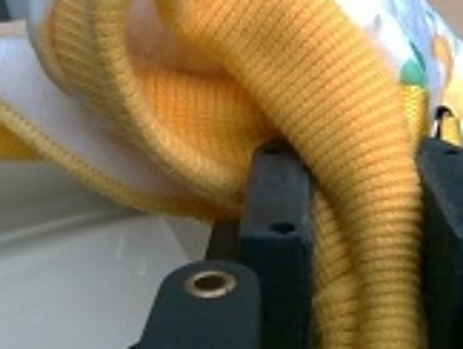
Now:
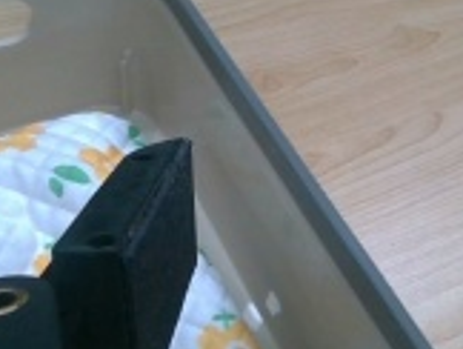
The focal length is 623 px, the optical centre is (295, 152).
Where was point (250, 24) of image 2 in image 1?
hidden
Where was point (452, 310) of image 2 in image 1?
out of view
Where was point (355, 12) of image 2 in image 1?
hidden
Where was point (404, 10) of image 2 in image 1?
hidden
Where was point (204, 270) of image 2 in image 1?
out of view
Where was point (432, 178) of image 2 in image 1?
hidden
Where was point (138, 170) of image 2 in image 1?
on the gripper
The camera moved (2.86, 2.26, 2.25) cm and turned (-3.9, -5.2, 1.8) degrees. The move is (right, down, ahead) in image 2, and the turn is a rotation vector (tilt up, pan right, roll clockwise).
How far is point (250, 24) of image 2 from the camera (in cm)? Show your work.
In image 1: hidden, so can't triangulate
Depth ≈ 38.8 cm
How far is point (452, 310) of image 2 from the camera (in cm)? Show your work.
In image 1: out of view, so can't triangulate
Depth ≈ 27.4 cm
